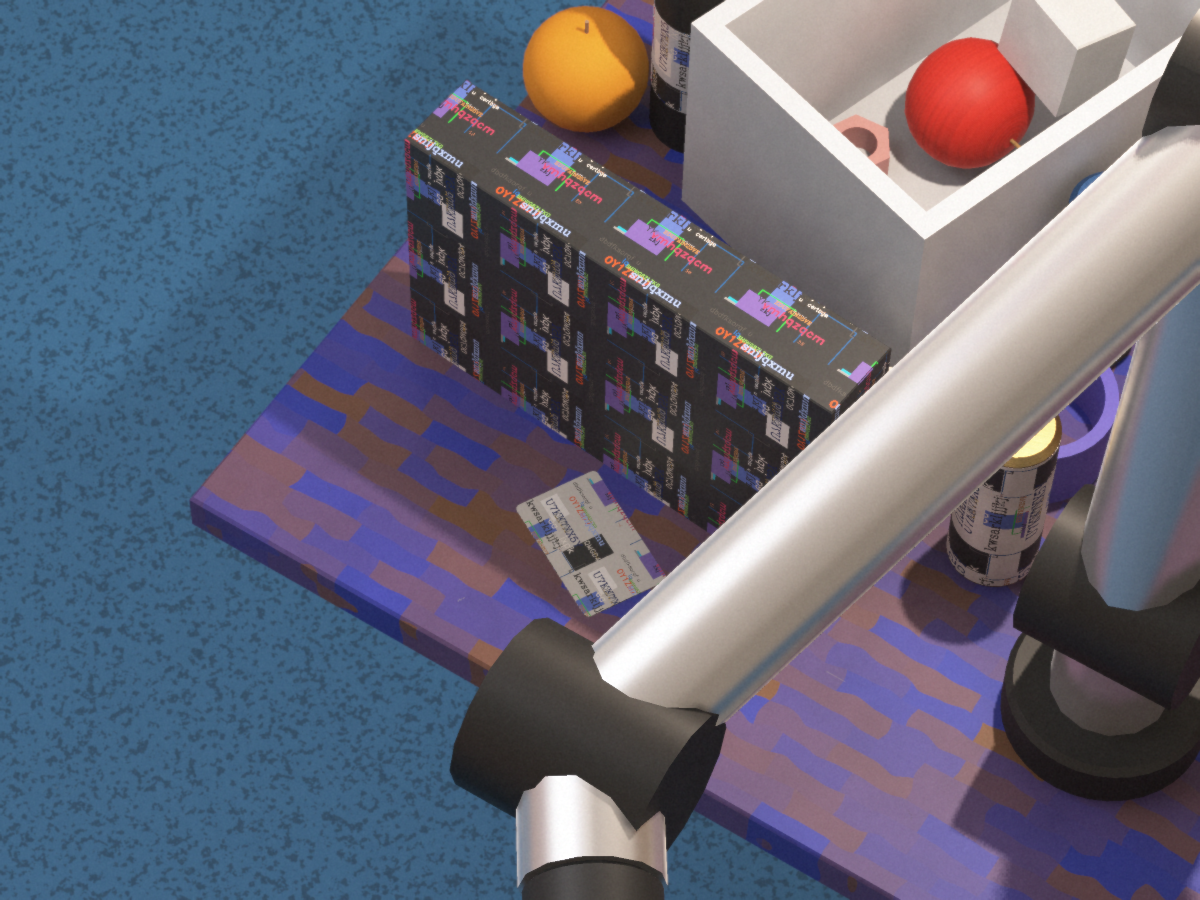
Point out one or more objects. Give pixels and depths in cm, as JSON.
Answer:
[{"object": "box", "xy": [617, 313], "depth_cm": 225.2}]

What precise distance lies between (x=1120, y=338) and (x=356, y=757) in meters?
1.508

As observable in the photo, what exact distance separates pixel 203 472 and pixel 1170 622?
1448 millimetres

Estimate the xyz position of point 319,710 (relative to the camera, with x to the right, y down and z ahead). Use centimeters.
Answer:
(-22.9, 21.2, 331.6)

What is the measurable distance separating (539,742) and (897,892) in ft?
1.445

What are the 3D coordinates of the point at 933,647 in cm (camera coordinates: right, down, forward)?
(19.0, 11.3, 232.2)

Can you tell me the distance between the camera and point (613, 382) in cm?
231.0

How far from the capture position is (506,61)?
3.690 m

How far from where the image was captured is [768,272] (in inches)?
87.63

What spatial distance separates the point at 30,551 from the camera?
339.6 centimetres

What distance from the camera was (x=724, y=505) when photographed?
232.5cm

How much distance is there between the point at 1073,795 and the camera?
7.449ft

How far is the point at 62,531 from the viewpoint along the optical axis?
340.7 centimetres

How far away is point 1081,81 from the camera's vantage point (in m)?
2.419

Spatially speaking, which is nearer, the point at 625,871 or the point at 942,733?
the point at 625,871

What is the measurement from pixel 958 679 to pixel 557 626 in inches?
18.50

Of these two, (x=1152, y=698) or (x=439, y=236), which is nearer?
(x=1152, y=698)

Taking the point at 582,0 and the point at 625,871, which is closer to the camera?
the point at 625,871
